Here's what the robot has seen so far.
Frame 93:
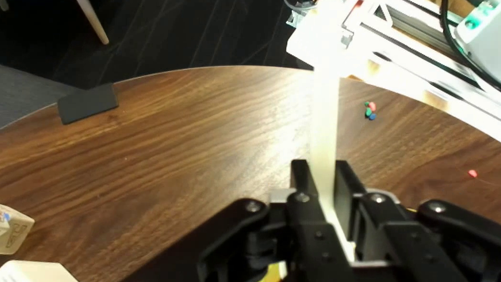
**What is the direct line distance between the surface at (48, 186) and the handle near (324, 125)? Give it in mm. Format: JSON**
{"result_mm": 246}

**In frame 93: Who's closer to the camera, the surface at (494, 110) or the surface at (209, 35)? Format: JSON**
{"result": "surface at (494, 110)"}

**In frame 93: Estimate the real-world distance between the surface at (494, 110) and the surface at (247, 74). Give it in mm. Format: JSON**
{"result_mm": 347}

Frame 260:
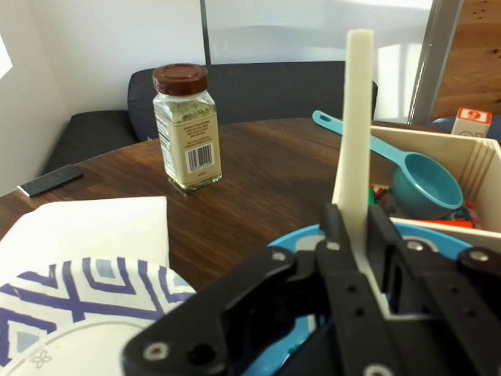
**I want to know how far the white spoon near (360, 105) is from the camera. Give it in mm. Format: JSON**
{"result_mm": 149}

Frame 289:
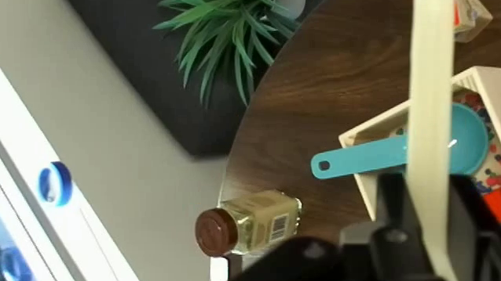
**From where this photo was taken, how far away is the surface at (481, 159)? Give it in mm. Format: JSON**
{"result_mm": 427}

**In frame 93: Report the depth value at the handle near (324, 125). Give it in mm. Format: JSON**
{"result_mm": 161}

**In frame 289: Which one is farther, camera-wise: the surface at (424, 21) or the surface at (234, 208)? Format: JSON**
{"result": "surface at (234, 208)"}

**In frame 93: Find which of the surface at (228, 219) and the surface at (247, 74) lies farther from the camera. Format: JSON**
{"result": "surface at (247, 74)"}

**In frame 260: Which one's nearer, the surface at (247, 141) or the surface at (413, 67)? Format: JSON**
{"result": "surface at (247, 141)"}

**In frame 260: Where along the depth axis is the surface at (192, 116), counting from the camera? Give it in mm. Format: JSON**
{"result_mm": 321}

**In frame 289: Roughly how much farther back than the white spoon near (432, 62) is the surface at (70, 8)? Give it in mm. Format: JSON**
{"result_mm": 1550}

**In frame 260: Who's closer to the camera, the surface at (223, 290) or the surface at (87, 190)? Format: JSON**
{"result": "surface at (223, 290)"}

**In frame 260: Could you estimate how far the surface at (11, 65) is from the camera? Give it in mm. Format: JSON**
{"result_mm": 1165}

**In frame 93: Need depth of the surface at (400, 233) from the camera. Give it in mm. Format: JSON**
{"result_mm": 99}

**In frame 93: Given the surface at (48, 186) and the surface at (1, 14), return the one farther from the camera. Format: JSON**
{"result": "surface at (1, 14)"}

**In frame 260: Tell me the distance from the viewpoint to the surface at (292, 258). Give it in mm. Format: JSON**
{"result_mm": 120}

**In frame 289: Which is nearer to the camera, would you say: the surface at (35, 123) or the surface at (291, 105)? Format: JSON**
{"result": "surface at (291, 105)"}

